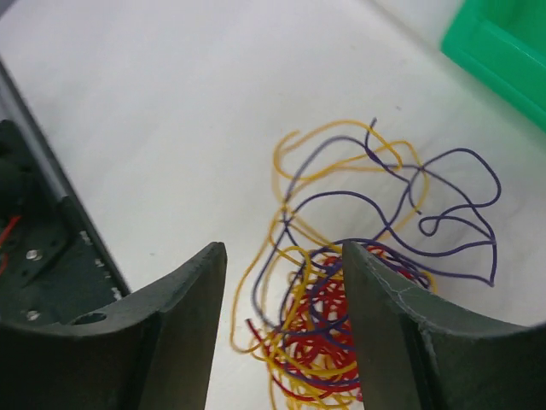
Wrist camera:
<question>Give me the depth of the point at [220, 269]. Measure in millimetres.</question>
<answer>Roughly 140 millimetres.</answer>
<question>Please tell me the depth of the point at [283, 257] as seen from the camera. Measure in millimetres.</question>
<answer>It's about 266 millimetres away.</answer>
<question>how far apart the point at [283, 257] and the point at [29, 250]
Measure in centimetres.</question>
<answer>Looks like 24.9 centimetres.</answer>
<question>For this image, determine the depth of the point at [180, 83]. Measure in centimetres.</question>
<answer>About 35.1 centimetres.</answer>
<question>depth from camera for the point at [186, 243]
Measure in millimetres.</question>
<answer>Close to 301 millimetres.</answer>
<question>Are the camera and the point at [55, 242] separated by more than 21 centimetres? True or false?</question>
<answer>true</answer>
